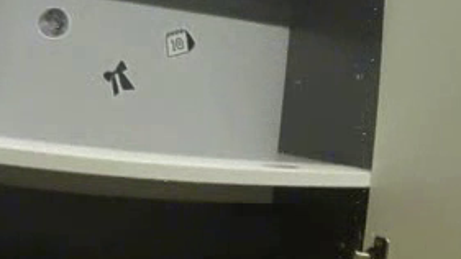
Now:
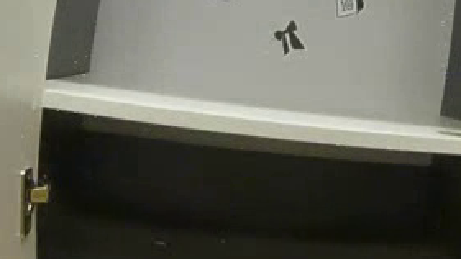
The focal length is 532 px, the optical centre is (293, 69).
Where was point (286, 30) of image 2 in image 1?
[115, 70]
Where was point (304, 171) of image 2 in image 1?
[140, 214]
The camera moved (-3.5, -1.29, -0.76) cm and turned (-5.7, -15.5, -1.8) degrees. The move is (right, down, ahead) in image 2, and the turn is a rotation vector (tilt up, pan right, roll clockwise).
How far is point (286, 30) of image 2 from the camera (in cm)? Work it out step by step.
In image 1: (115, 70)
Lens distortion: too large to triangulate
Depth ~ 68.6 cm
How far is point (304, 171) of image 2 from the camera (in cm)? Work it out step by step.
In image 1: (140, 214)
Lens distortion: too large to triangulate
Depth ~ 68.7 cm
